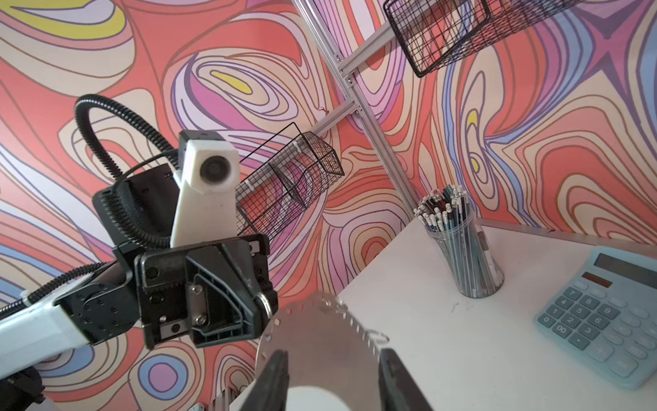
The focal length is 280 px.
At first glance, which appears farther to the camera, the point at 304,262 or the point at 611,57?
the point at 304,262

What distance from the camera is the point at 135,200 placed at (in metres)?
0.24

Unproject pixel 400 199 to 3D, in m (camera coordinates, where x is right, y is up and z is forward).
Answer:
(0.230, 0.016, 0.883)

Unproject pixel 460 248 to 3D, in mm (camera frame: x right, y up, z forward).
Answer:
(226, -68, 464)

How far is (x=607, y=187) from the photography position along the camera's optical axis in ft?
1.40

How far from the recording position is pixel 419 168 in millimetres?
780

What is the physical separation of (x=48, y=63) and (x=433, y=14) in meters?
0.76

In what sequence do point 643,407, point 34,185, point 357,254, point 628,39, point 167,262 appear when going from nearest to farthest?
1. point 167,262
2. point 643,407
3. point 628,39
4. point 34,185
5. point 357,254

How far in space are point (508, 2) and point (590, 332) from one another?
0.42 m

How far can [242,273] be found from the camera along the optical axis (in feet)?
0.63

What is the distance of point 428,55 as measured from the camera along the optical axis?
54.1 centimetres

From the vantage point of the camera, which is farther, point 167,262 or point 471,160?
point 471,160

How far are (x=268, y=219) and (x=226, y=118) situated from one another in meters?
0.26

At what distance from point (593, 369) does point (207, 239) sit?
46.3cm

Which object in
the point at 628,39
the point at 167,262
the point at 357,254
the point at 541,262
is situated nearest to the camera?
the point at 167,262

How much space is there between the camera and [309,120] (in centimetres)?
75.9

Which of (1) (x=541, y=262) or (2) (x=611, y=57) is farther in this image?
(1) (x=541, y=262)

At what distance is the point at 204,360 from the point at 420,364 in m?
0.55

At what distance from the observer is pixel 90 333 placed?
0.25 meters

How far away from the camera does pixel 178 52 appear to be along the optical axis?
0.64 metres

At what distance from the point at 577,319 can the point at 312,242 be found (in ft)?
1.91

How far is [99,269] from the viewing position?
28.1cm

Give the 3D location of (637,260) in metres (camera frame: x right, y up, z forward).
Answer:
(0.409, -0.068, 0.357)
